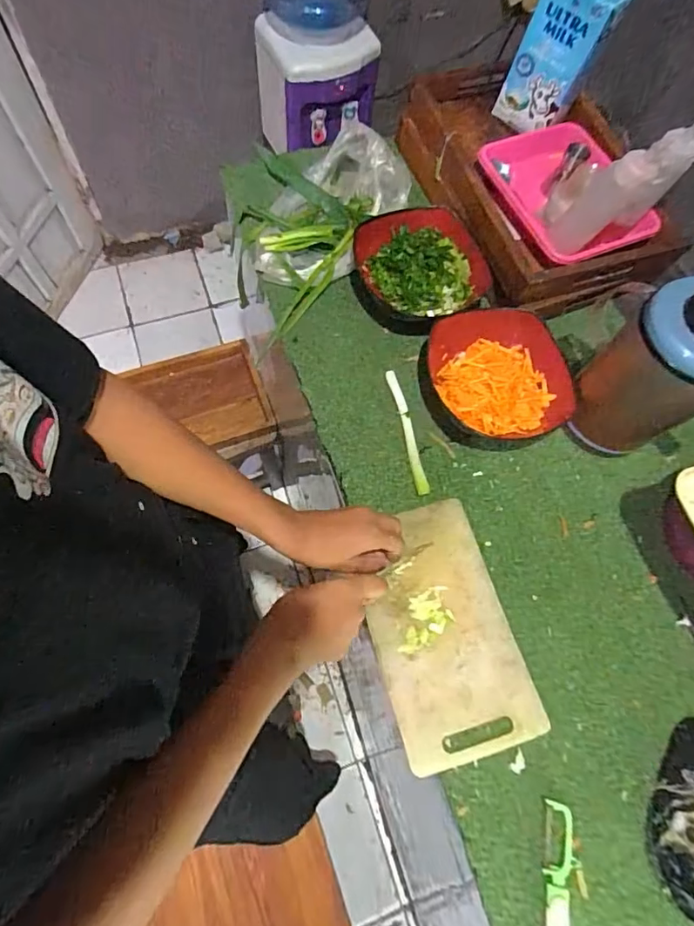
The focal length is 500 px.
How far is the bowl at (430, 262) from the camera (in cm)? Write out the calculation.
Edge pixels: (355, 270), (488, 270)
Actual size ≈ 19.4 cm
Size in pixels = 488 − 355 = 133 px
Distance = focal length × actual size / size in pixels = 500 × 19.4 / 133 = 72.9 cm
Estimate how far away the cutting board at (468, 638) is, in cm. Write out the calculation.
Edge pixels: (400, 512), (487, 757)
Actual size ≈ 28.1 cm
Size in pixels = √((487 − 400)² + (757 − 512)²) = 260 px
Distance = focal length × actual size / size in pixels = 500 × 28.1 / 260 = 54.0 cm
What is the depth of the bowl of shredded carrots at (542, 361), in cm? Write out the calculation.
Edge pixels: (425, 383), (573, 383)
Actual size ≈ 19.6 cm
Size in pixels = 573 − 425 = 148 px
Distance = focal length × actual size / size in pixels = 500 × 19.6 / 148 = 66.2 cm
